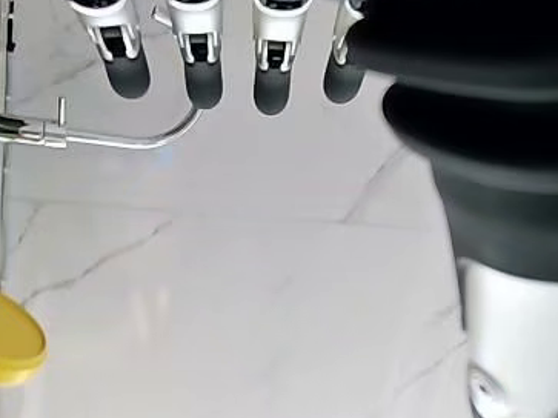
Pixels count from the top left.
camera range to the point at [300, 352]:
107.7 centimetres.
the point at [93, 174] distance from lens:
84.6 centimetres.
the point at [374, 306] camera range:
112.0 centimetres.
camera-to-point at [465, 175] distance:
6.1 centimetres.
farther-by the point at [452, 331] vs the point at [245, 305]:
22.0 centimetres.
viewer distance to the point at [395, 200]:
107.7 centimetres.
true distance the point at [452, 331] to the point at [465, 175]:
127.7 centimetres.
